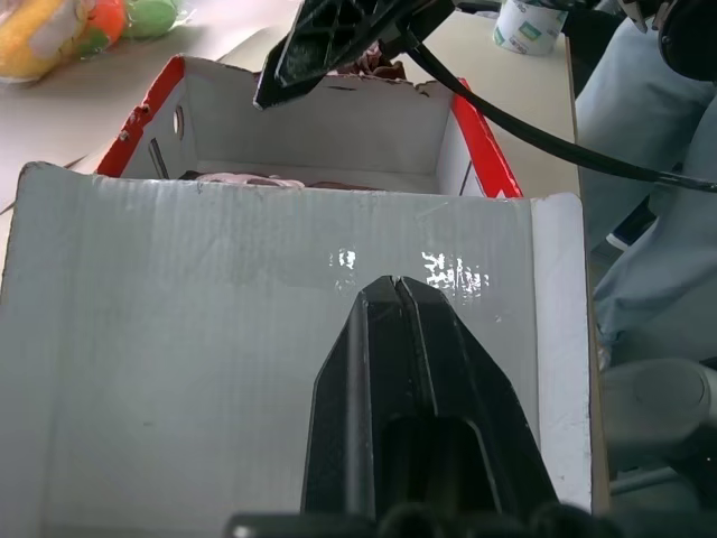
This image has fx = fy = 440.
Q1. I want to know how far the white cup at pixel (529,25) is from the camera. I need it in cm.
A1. Roughly 53.0 cm

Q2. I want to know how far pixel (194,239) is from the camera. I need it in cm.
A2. Roughly 12.7 cm

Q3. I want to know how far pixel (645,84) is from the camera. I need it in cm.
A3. Roughly 56.2 cm

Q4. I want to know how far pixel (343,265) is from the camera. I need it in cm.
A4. Roughly 12.8 cm

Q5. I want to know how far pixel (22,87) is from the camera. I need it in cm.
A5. Roughly 35.3 cm

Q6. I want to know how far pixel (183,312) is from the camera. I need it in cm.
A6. Roughly 12.2 cm

